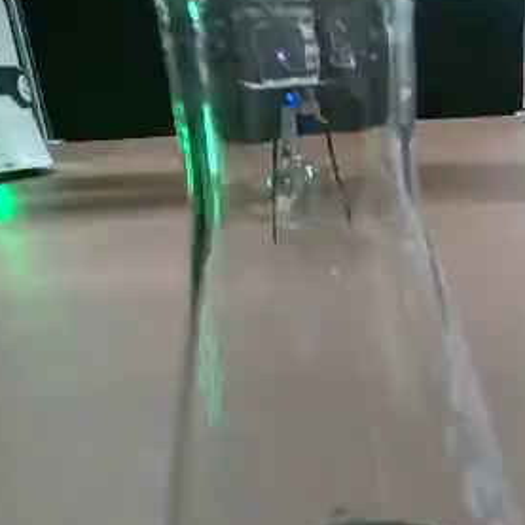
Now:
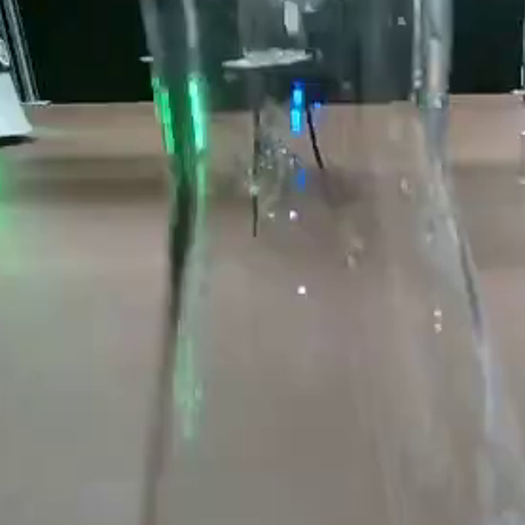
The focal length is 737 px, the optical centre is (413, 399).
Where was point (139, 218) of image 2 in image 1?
[174, 231]
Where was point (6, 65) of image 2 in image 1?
[28, 100]
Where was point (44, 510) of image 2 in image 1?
[138, 472]
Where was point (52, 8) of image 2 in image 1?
[64, 51]
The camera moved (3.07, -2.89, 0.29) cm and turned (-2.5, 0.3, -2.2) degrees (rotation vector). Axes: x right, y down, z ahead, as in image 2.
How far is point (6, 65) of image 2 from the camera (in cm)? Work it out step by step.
Match in image 1: (28, 100)
Lens distortion: too large to triangulate
Depth by eye ~ 105.6 cm
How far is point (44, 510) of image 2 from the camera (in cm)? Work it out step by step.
Match in image 1: (138, 472)
Lens distortion: small
With the camera's turn undone = (138, 472) rotated by (2.5, -0.3, 2.2) degrees = (132, 429)
Parallax in x = 132 - 44 = 88 px
Pixels from centre = 132 - 413 = -281 px
Depth = (focal length * move right - pixels from centre * move ahead) / parallax = (737 * 3.07 - (-281) * 0.29) / 88 = (2262.59 - (-81.49)) / 88 = 2344.08 / 88 = 26.6 cm
